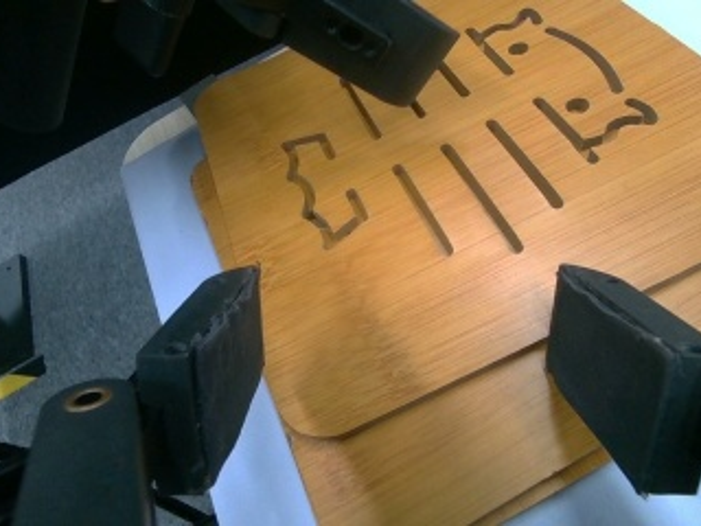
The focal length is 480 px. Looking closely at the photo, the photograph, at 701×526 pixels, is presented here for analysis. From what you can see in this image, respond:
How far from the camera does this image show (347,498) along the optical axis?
0.104 m

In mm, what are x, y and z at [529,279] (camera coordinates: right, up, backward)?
(44, -4, -117)

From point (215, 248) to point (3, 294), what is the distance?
1.324m

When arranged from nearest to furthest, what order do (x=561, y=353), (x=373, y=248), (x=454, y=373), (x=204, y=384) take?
1. (x=204, y=384)
2. (x=561, y=353)
3. (x=454, y=373)
4. (x=373, y=248)

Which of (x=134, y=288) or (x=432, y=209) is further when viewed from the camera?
(x=134, y=288)

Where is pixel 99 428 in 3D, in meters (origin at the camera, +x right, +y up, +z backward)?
(-0.031, -0.021, -0.060)

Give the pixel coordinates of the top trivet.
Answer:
(511, 207)

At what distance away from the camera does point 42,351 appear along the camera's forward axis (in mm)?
1101

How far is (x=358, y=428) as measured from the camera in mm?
111

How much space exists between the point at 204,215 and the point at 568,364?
121 mm

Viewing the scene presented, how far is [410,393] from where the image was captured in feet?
0.366

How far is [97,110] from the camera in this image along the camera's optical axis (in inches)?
44.91

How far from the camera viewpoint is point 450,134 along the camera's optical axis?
5.75 inches

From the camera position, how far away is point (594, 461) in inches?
3.86

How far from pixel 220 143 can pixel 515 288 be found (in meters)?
0.115

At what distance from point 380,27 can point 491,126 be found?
0.051m

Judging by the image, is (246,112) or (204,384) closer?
(204,384)

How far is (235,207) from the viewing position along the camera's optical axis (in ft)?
0.510
